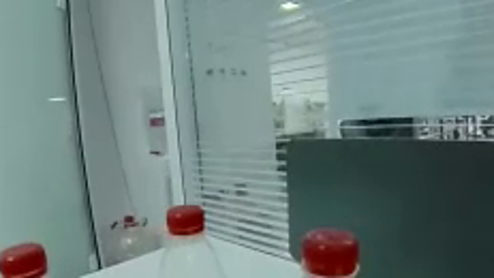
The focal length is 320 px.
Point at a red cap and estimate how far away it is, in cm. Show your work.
Pixel: (330, 251)
Edge pixels: (302, 253), (358, 253)
Span in the image = 358 - 302 = 56 px
Physical span ≈ 3.2 cm
Distance from the camera = focal length × physical span / span in the image = 320 × 3.2 / 56 = 18.3 cm
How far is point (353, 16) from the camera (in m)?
0.52
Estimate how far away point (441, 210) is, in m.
0.40
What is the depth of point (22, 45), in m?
1.36
